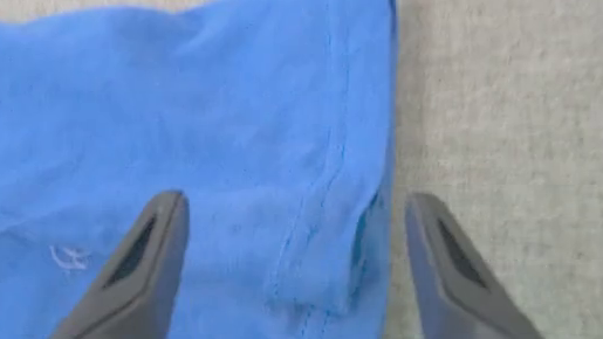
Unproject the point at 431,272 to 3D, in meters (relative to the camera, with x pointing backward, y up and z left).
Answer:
(-0.089, -0.016, -0.020)

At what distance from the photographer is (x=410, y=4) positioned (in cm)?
17.6

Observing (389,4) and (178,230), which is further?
(389,4)

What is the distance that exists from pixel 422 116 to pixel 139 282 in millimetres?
100

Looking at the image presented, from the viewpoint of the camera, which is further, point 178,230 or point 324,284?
point 324,284

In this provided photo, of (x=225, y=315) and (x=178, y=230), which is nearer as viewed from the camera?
(x=178, y=230)

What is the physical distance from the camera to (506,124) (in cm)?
15.3

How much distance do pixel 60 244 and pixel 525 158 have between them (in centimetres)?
13.4

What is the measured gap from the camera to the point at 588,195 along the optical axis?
14.0 cm

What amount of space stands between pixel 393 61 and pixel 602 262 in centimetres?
7.2

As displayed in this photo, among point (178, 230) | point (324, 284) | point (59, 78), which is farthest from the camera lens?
point (59, 78)

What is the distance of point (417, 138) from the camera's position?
0.520ft

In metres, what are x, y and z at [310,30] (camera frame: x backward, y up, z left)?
(-0.170, 0.041, -0.003)

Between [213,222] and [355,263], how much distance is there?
0.040m

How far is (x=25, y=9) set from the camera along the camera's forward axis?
0.779 feet

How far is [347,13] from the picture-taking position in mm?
166

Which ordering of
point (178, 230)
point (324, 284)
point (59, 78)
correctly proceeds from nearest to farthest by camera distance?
point (178, 230) → point (324, 284) → point (59, 78)

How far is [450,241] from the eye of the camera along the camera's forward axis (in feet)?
0.309

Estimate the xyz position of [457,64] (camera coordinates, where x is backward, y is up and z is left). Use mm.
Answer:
(-163, 30, -44)

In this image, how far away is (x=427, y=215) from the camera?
0.099m

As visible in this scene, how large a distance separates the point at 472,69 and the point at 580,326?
0.071 meters

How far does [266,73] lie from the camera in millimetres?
172
